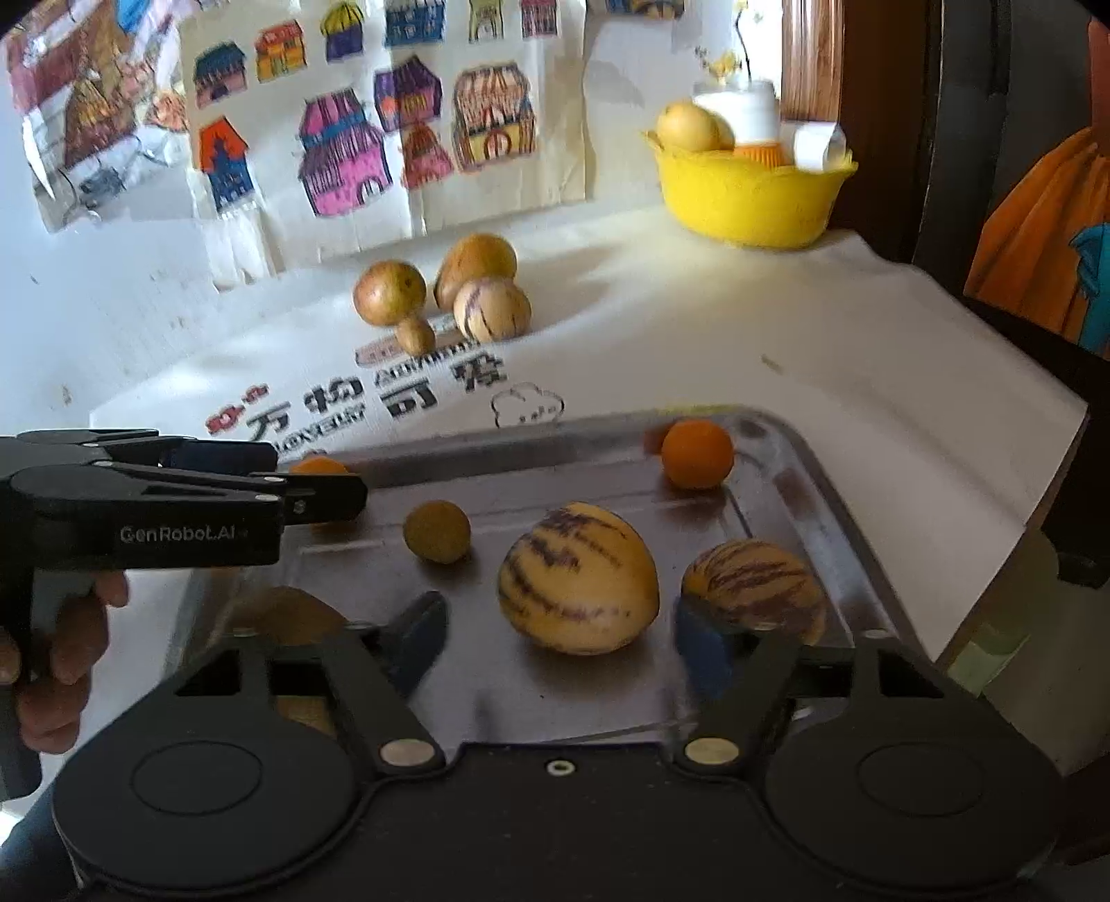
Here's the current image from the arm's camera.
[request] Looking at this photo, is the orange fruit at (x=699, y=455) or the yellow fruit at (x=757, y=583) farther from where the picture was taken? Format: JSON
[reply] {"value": "orange fruit"}
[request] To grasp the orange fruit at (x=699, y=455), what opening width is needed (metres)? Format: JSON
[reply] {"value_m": 0.034}
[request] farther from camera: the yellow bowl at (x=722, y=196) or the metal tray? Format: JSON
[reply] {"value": "yellow bowl"}
